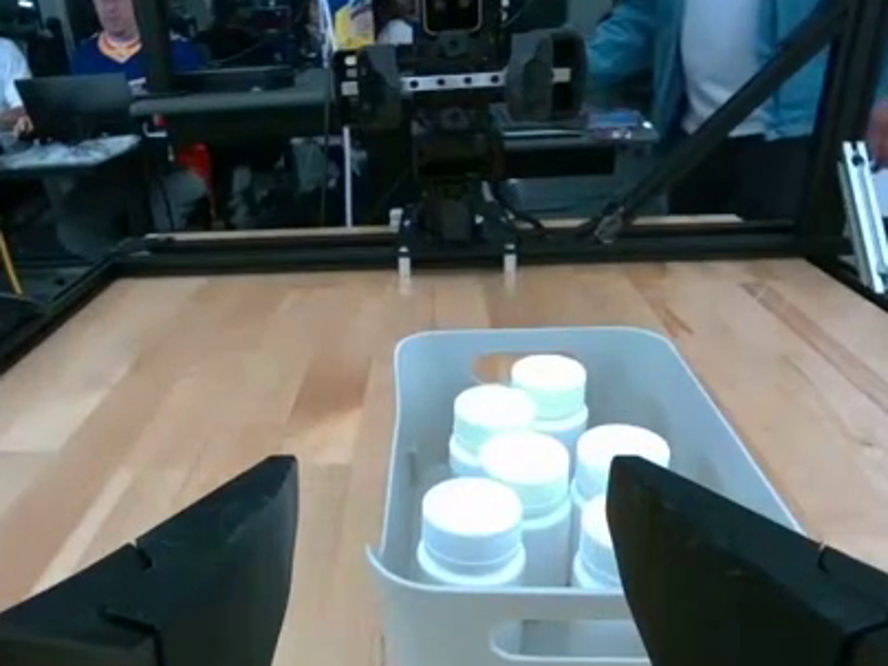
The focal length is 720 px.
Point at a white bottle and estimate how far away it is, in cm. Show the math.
Pixel: (468, 548)
Endpoints: (421, 533), (521, 533)
Size in pixels = 521 - 421 = 100 px
Real size ≈ 3.5 cm
Depth = focal length · real size / size in pixels = 720 · 3.5 / 100 = 25.2 cm
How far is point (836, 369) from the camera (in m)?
0.495
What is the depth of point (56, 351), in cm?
59.4
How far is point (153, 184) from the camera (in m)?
2.240
